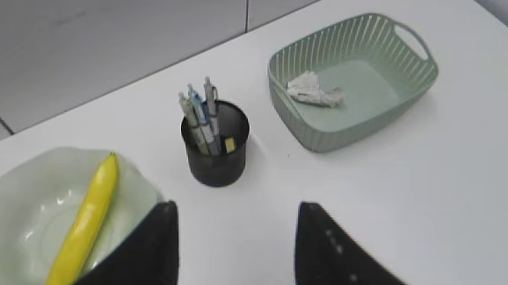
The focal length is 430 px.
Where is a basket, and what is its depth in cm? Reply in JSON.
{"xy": [368, 54], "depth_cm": 66.5}
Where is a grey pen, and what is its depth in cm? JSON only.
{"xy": [185, 102], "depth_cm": 50.5}
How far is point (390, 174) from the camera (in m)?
0.588
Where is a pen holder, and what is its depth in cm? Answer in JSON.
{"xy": [214, 170], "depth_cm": 54.1}
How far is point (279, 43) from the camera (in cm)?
70.8
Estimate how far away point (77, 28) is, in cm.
54.0
